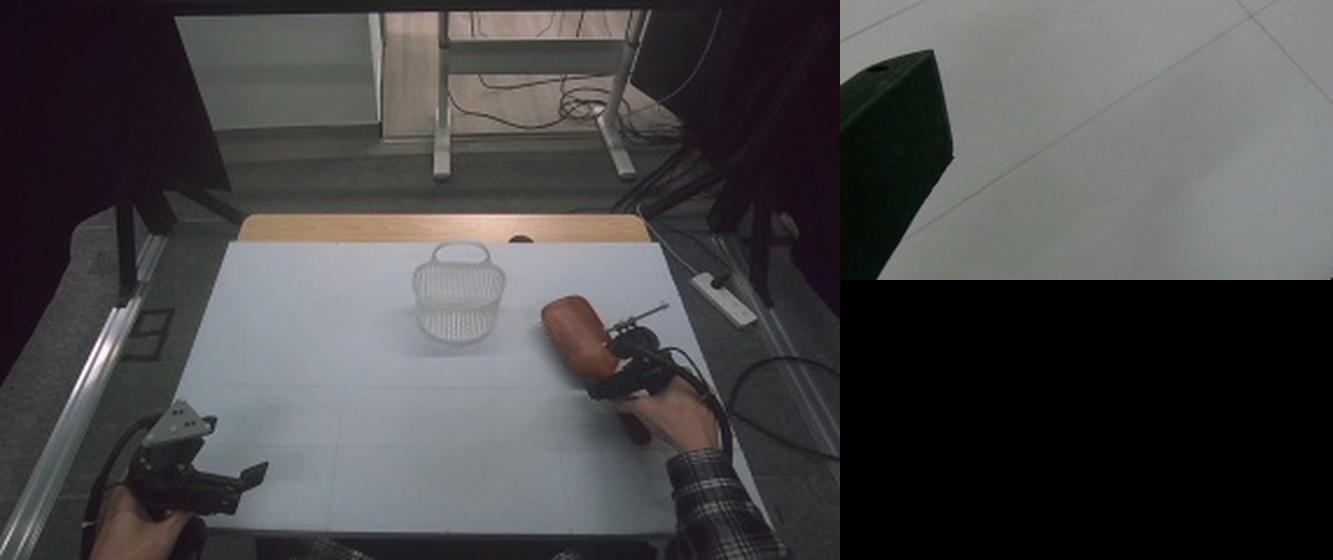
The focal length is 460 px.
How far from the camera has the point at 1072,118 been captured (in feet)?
0.639

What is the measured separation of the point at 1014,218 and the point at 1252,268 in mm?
94

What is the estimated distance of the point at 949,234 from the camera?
0.181 metres

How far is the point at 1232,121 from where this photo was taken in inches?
7.53

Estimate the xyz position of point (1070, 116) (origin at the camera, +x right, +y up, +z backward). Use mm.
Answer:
(-6, 10, -195)

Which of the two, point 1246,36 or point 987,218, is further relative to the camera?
point 1246,36

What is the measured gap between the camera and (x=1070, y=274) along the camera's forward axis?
174mm

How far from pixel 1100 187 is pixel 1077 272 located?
0.033m

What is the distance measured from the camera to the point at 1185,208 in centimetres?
18.0

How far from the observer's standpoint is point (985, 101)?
7.83 inches

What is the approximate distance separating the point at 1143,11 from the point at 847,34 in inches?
5.26

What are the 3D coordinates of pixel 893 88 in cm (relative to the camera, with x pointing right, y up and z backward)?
(-3.1, 0.8, -7.7)

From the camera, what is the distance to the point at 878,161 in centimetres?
7.4

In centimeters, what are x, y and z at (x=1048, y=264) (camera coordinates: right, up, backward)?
(-1.4, -4.6, -17.6)

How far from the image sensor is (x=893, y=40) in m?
0.211

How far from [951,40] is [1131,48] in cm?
8.1

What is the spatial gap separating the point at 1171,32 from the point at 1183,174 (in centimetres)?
6.9

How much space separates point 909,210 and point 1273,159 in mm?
149

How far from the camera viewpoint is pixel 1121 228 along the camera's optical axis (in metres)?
0.178

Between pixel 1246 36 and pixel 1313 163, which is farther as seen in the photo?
pixel 1246 36
